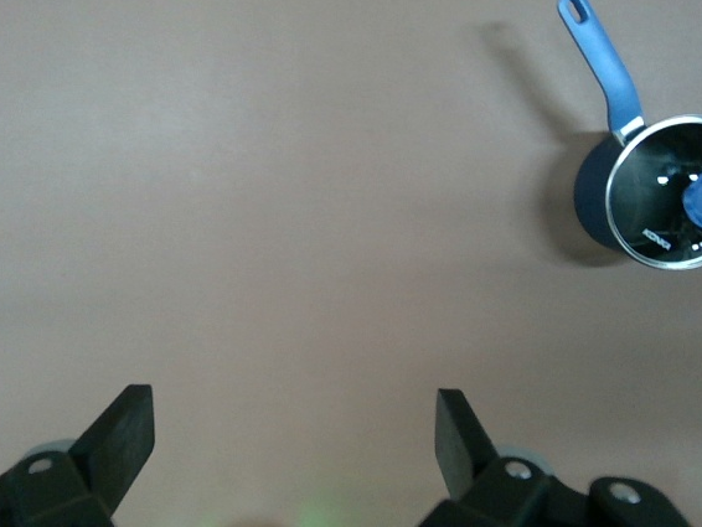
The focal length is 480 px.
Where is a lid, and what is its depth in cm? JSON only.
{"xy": [661, 197], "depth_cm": 56.9}
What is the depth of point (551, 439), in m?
0.671
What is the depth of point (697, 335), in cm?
64.5
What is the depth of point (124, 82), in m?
0.599
